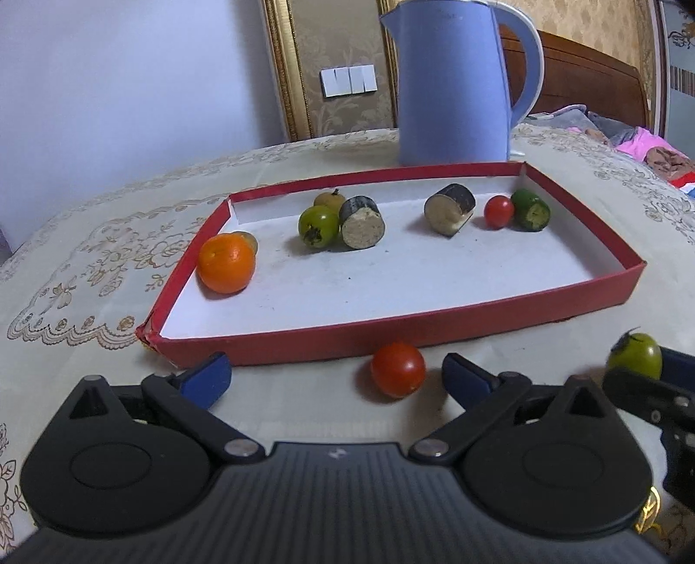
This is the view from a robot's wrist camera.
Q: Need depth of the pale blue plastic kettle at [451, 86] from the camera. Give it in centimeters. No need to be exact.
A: 30 cm
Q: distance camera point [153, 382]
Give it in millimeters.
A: 90 mm
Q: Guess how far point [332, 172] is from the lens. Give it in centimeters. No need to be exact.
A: 41 cm
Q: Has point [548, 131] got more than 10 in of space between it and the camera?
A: Yes
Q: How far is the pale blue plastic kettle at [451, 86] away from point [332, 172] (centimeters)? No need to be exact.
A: 19 cm
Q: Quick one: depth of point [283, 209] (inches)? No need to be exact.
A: 12 in
